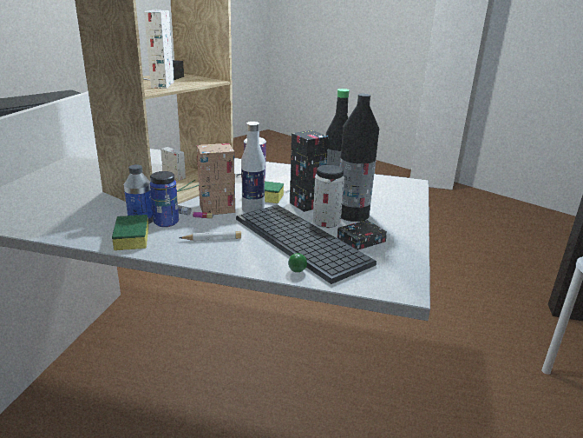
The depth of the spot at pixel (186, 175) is 1471 mm.
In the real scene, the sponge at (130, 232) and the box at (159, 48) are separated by 455 mm, point to point.
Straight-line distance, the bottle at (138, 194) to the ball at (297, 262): 432 mm.
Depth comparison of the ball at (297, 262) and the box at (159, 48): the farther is the box.
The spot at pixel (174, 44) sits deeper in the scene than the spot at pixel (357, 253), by 351 mm.
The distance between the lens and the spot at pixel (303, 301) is 2075 mm.
